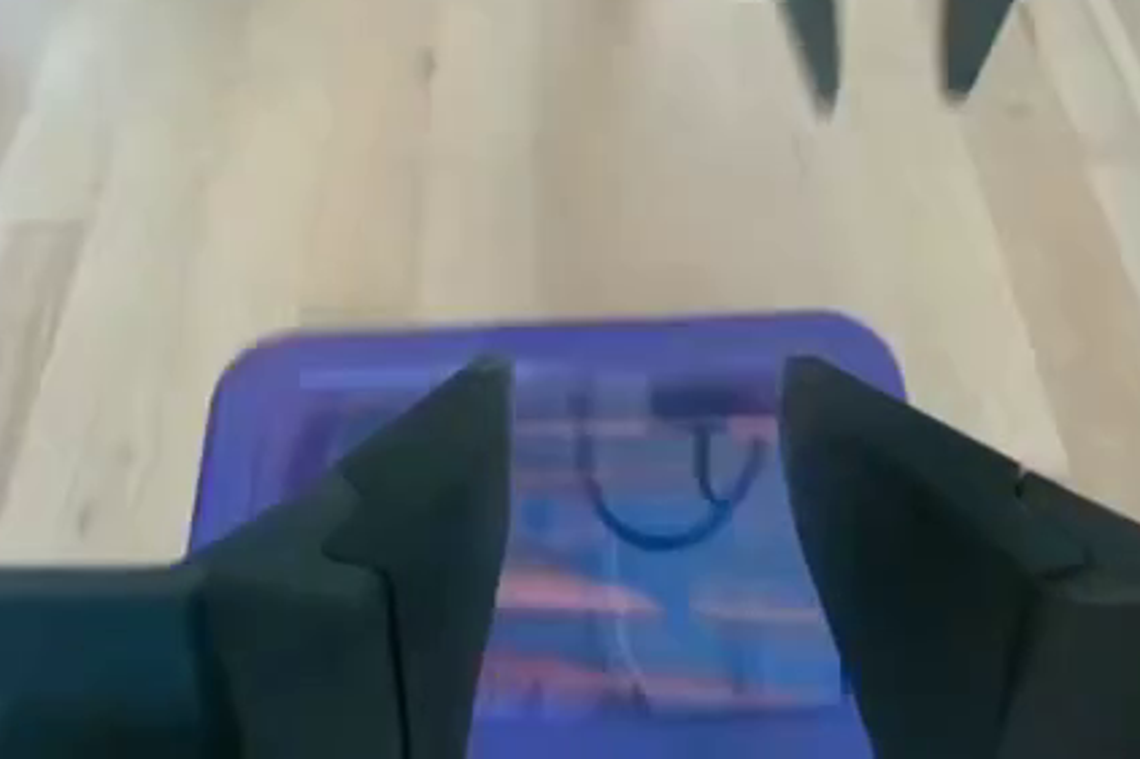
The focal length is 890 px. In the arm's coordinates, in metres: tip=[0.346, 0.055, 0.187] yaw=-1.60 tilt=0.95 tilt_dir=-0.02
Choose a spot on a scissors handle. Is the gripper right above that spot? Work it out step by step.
Scissors handle: at (674, 495)
Spot straight below the gripper: (607, 686)
Gap right in the picture ≈ 0.024 m
Gap up in the picture ≈ 0.060 m
Picture right, in the arm's axes = (cos(yaw), sin(yaw)) = (cos(-1.60), sin(-1.60)) = (-0.029, -1.000)
Picture up, in the arm's axes = (-sin(yaw), cos(yaw)) = (1.000, -0.029)
Move = gap right × picture right + gap up × picture up = 0.024 × (-0.029, -1.000) + 0.060 × (1.000, -0.029) = (0.059, -0.026) m
New position = tip + move = (0.346, 0.055) + (0.059, -0.026) = (0.405, 0.029) m
Length of the move = √(0.059² + (-0.026)²) = 0.064 m
Lined up (within 0.02 m)? 0.064 ≥ 0.02, so no
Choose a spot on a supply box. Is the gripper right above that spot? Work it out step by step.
Supply box: at (557, 495)
Spot straight below the gripper: (607, 686)
Gap right in the picture ≈ -0.016 m
Gap up in the picture ≈ 0.060 m
Picture right, in the arm's axes = (cos(yaw), sin(yaw)) = (cos(-1.60), sin(-1.60)) = (-0.029, -1.000)
Picture up, in the arm's axes = (-sin(yaw), cos(yaw)) = (1.000, -0.029)
Move = gap right × picture right + gap up × picture up = -0.016 × (-0.029, -1.000) + 0.060 × (1.000, -0.029) = (0.060, 0.014) m
New position = tip + move = (0.346, 0.055) + (0.060, 0.014) = (0.406, 0.069) m
Length of the move = √(0.060² + 0.014²) = 0.062 m
Lined up (within 0.02 m)? 0.062 ≥ 0.02, so no
